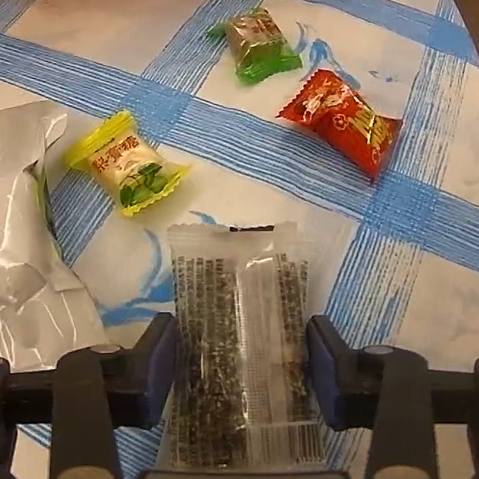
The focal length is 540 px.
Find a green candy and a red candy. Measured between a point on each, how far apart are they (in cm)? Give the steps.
Green candy: pixel (254, 41), depth ~ 23.3 cm
Red candy: pixel (342, 119), depth ~ 20.5 cm
Difference across the image ~ 5.1 cm
Depth difference = 23.3 - 20.5 = 2.8 cm
Distance = sqrt(difference across the image**2 + depth difference**2) = sqrt(5.1**2 + 2.8**2) = 5.8 cm
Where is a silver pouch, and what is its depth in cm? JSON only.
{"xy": [13, 235], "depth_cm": 16.5}
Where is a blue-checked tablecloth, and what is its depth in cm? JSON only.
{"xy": [367, 186], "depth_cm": 21.0}
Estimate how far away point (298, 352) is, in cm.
14.2
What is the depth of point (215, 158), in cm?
21.3
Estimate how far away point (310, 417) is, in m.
0.133
